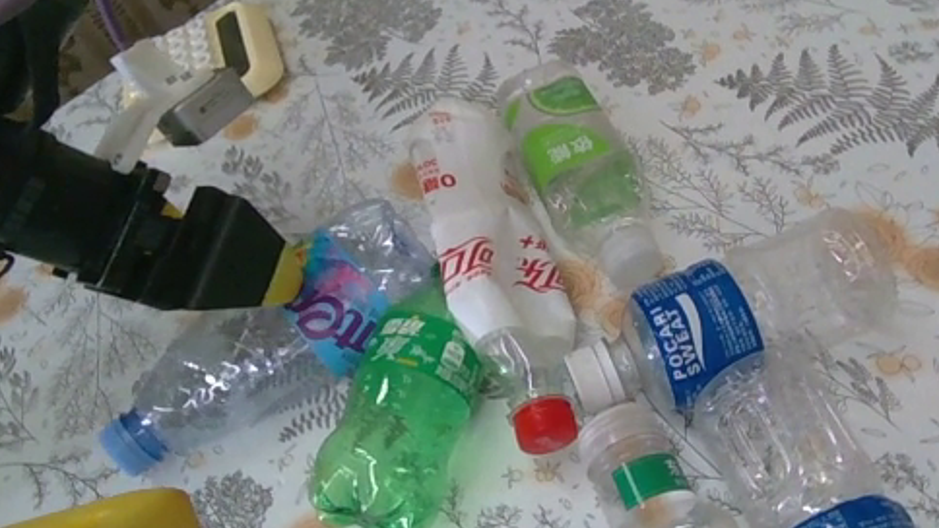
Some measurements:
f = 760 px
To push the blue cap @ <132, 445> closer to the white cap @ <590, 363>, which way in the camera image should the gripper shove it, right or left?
right
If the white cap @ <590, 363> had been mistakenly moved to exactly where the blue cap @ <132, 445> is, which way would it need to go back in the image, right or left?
right
